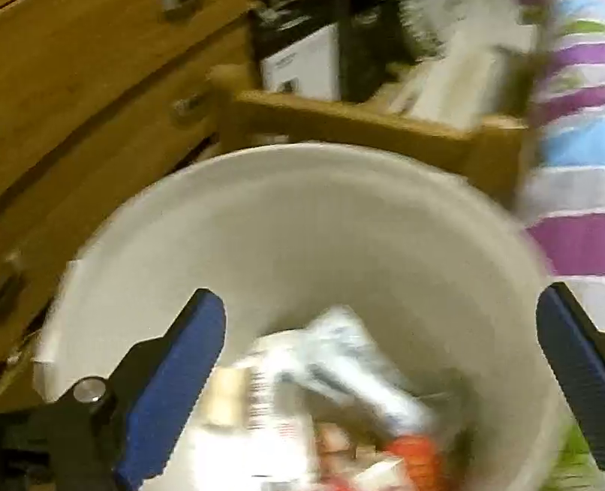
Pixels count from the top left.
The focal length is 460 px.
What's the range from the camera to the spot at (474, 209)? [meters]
That's 0.230 m.
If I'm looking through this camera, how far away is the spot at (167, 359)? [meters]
I'd say 0.089 m.
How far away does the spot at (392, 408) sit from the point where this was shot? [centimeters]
Close to 28.5 cm.
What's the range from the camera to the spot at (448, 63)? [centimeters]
That's 134.7 cm.
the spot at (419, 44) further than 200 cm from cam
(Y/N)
N
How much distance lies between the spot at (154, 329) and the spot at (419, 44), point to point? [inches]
Roughly 50.4 in.
